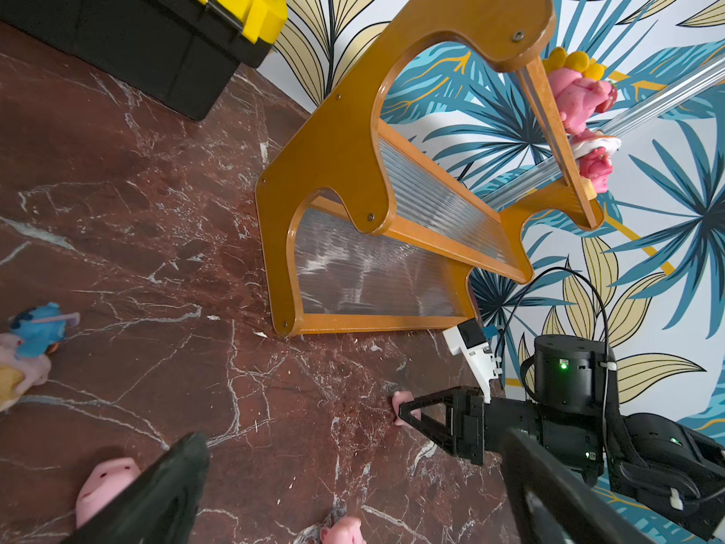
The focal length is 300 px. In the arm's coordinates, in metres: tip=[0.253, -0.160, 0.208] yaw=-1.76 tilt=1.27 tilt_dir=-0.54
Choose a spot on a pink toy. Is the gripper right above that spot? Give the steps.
Pink toy: at (113, 474)
Where the gripper would land: (135, 483)
Offset right in the picture ≈ -0.019 m
Offset up in the picture ≈ 0.002 m
Picture right, in the arm's axes = (cos(yaw), sin(yaw)) = (cos(-1.76), sin(-1.76)) = (-0.188, -0.982)
Picture up, in the arm's axes = (-sin(yaw), cos(yaw)) = (0.982, -0.188)
Move = offset right × picture right + offset up × picture up = -0.019 × (-0.188, -0.982) + 0.002 × (0.982, -0.188) = (0.006, 0.018) m
New position = tip + move = (0.253, -0.160) + (0.006, 0.018) = (0.259, -0.142) m
Length of the move = √(0.006² + 0.018²) = 0.019 m
Lined up (within 0.02 m)? 0.019 < 0.02, so yes
